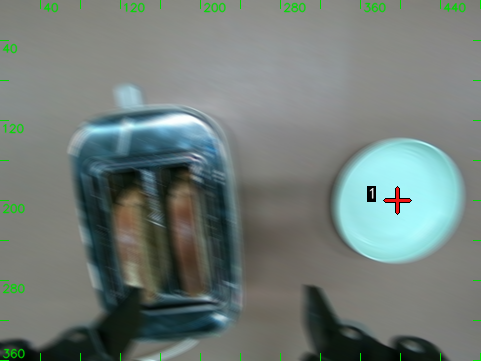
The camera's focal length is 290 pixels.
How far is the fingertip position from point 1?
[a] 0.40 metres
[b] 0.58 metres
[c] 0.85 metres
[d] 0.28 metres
a
